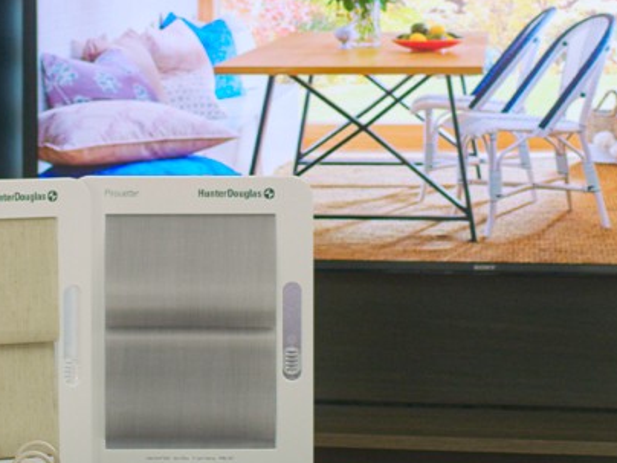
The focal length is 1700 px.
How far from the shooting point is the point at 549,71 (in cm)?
394

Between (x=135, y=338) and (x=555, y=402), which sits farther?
(x=555, y=402)

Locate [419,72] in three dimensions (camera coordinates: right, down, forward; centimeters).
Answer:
(26, -37, 399)

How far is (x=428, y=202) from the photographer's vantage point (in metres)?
3.98

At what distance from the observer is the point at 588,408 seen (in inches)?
154

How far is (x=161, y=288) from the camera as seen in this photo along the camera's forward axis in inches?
96.0

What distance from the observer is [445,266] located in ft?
12.9

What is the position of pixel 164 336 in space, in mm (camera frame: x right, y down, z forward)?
(-208, 152, 2443)

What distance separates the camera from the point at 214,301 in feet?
8.02

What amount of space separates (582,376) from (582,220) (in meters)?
0.35

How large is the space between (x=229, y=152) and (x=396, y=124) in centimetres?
40

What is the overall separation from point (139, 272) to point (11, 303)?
0.62 feet

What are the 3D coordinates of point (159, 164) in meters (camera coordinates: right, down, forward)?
(-0.36, -0.16, 4.04)

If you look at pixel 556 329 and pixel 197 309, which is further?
pixel 556 329

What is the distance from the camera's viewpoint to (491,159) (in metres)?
3.98

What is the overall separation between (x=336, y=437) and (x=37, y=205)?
1.61m

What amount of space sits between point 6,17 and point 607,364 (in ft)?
5.25

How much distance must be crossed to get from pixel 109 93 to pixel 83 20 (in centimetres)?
20

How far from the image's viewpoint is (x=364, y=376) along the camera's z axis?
397cm

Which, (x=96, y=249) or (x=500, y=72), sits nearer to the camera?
(x=96, y=249)

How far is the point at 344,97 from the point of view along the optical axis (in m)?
4.00
